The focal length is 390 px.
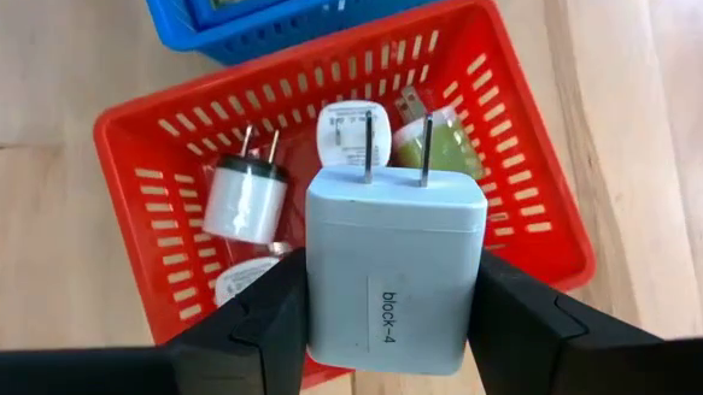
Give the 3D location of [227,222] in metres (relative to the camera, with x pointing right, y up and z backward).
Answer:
(-0.051, -0.010, -0.161)

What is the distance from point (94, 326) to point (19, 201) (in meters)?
0.07

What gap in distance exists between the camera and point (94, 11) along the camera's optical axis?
204mm

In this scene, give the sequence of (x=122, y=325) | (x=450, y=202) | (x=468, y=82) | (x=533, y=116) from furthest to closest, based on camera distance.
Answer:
(x=122, y=325), (x=468, y=82), (x=533, y=116), (x=450, y=202)

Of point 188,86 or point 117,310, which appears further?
point 117,310

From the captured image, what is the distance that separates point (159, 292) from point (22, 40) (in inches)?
6.50

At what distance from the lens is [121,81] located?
0.20 m

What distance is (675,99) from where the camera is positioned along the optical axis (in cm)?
20.3

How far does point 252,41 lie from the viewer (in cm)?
16.0

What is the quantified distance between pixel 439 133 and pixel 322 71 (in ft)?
0.18

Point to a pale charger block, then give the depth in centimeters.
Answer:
[391, 270], 8.3 centimeters

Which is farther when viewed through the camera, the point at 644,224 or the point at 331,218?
the point at 644,224

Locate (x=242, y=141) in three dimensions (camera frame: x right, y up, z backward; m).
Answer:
(-0.051, 0.026, -0.186)

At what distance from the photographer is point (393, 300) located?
0.09 m

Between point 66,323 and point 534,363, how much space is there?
0.21 m

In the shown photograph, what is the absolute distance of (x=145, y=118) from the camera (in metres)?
0.14

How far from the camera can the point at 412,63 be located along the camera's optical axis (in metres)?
0.17

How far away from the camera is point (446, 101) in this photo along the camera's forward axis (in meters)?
0.19
